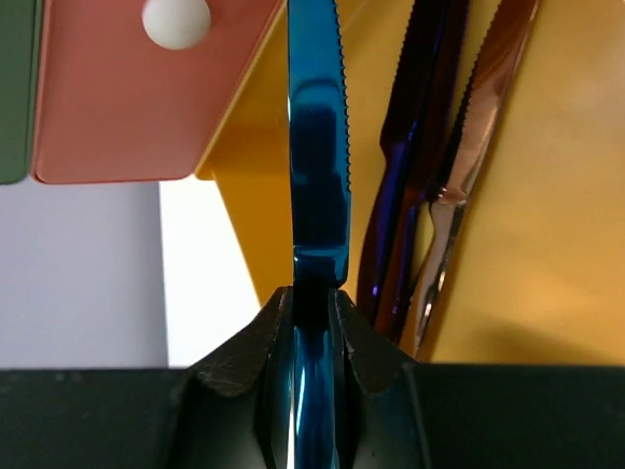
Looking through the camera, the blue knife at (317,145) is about 135 millimeters away.
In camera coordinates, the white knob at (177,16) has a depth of 135 millimeters.
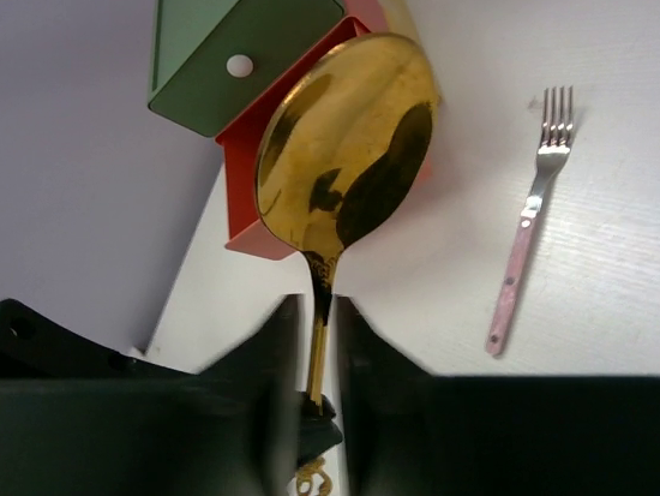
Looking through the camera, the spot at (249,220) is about 452 millimeters away.
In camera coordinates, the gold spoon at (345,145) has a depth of 130 millimeters.
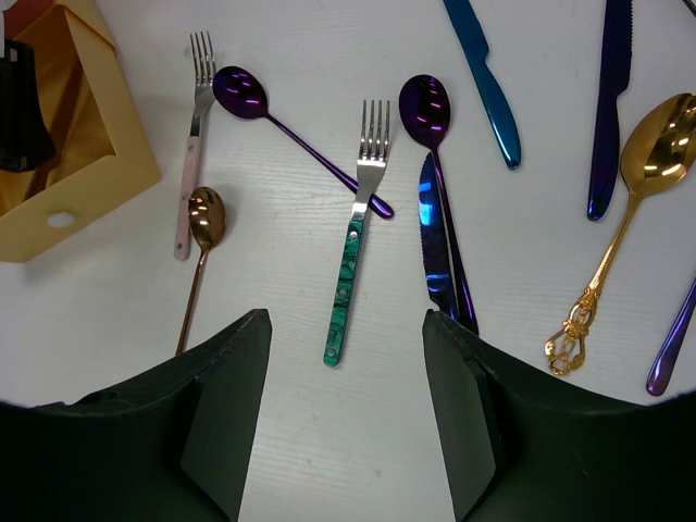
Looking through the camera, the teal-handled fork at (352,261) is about 334 millimeters away.
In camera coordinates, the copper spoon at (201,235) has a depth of 367 millimeters.
